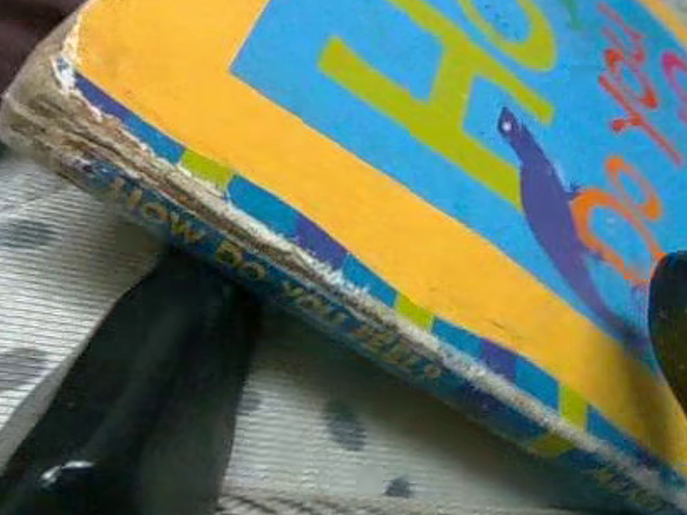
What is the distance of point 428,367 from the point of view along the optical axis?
0.270 feet

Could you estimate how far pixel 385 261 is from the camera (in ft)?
0.275

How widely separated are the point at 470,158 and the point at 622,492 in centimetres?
5.5

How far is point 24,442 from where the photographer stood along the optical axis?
61 millimetres

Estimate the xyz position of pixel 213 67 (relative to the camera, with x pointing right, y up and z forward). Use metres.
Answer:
(-0.016, 0.024, 0.084)

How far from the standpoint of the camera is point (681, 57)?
191 millimetres

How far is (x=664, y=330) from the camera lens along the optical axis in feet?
0.306

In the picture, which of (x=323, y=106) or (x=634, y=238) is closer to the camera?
(x=323, y=106)

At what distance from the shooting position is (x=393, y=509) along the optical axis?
0.091 metres

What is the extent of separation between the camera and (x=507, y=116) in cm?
11.8

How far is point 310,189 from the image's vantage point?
0.083m

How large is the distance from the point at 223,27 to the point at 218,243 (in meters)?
0.031

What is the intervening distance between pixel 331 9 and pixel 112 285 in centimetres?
5.2

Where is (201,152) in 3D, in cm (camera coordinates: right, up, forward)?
(-1.6, 1.2, 7.7)

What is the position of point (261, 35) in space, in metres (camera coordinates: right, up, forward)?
(-0.011, 0.030, 0.092)

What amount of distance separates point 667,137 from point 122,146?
13.3cm

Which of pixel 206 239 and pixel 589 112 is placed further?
pixel 589 112

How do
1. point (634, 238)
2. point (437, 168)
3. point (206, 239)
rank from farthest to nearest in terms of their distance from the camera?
point (634, 238)
point (437, 168)
point (206, 239)

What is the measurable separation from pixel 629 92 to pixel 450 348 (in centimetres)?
10.5

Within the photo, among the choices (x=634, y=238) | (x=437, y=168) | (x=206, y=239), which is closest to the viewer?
(x=206, y=239)

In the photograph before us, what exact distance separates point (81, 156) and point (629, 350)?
83mm

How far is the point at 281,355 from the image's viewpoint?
96mm
